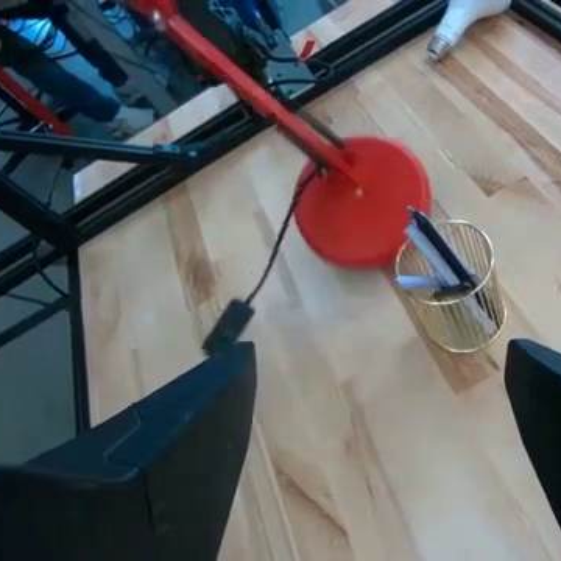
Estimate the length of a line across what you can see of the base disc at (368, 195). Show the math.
True span ≈ 14.4 cm
Endpoints: (324, 259), (403, 147)
Apparent span = √((403 - 324)² + (259 - 147)²) = 137 px
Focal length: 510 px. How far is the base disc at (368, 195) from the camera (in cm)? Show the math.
Depth = focal length × true span / apparent span = 510 × 14.4 / 137 = 53.6 cm
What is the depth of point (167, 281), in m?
0.677
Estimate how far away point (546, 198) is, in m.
0.529
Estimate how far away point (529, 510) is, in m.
0.390
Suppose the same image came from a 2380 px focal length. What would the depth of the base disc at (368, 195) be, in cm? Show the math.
Depth = focal length × true span / apparent span = 2380 × 14.4 / 137 = 250.2 cm
